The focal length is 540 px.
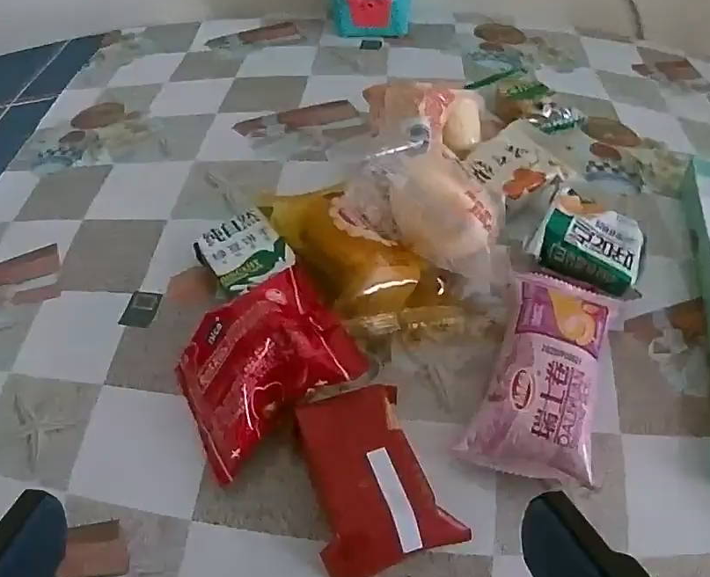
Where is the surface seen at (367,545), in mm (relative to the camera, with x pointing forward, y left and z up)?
(190, -6, -97)

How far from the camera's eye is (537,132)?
1.122 ft

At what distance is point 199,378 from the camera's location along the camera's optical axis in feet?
0.778

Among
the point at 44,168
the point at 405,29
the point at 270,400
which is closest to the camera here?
the point at 270,400

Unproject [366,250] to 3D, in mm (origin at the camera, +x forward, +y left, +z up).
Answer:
(254, -5, 18)

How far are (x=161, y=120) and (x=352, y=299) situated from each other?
27.0 centimetres

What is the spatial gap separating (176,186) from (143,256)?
6.5 cm

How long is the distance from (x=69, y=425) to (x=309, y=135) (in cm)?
25.7

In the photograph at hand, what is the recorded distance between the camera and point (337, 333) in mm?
231

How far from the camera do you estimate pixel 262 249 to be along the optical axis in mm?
281

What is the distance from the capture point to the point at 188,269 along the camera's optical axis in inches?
12.11

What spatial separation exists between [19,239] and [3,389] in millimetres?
128

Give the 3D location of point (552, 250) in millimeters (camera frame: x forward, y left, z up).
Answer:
(289, -110, 23)

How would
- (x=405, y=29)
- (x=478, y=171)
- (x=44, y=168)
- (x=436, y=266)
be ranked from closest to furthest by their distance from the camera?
(x=436, y=266), (x=478, y=171), (x=44, y=168), (x=405, y=29)

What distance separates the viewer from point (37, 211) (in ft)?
1.147

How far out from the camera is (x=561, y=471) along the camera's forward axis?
0.686ft

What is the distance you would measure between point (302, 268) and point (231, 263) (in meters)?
0.044

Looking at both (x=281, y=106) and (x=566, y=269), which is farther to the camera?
(x=281, y=106)

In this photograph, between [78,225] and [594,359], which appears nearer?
[594,359]

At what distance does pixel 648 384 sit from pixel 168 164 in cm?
34.4

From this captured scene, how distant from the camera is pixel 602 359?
266 millimetres

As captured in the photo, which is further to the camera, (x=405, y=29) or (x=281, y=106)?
(x=405, y=29)

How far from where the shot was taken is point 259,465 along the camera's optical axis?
0.762 ft
